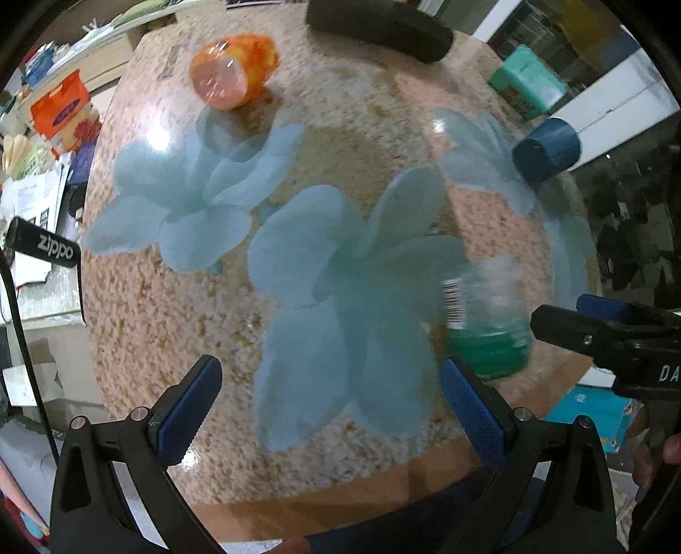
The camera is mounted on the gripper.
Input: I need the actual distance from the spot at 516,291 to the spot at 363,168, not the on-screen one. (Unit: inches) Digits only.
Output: 6
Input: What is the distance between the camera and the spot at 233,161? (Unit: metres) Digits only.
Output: 0.18
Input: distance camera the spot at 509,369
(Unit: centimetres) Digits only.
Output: 14
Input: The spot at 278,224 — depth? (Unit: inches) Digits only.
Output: 7
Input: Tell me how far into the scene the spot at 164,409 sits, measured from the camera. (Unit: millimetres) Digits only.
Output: 65
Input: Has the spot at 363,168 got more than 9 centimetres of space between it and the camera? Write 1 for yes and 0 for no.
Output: 1
